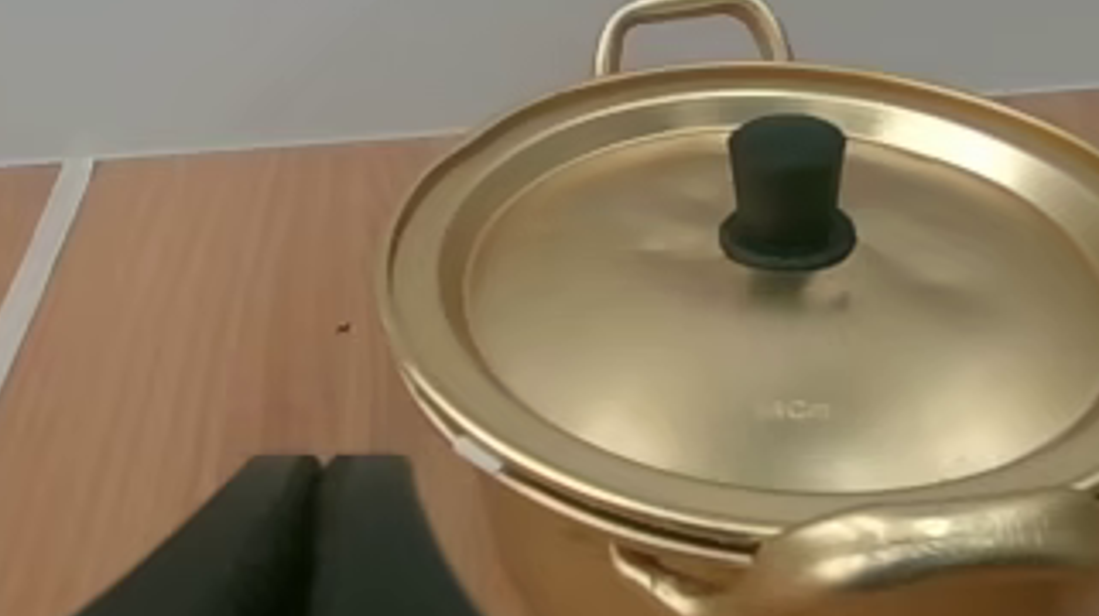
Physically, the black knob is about 3.2cm in length.
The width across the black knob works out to 2.1cm.
